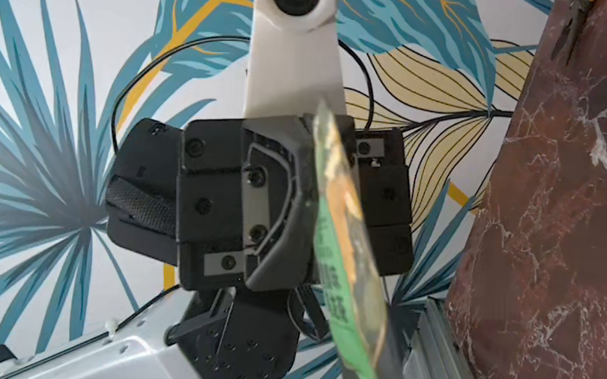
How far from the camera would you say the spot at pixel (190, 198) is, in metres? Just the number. 0.233
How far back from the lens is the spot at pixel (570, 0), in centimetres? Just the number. 51.9
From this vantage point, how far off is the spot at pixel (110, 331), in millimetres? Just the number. 394
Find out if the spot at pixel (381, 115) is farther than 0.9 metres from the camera nope
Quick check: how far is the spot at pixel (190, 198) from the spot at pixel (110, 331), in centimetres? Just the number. 19.8
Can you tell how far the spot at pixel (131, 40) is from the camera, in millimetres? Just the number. 680
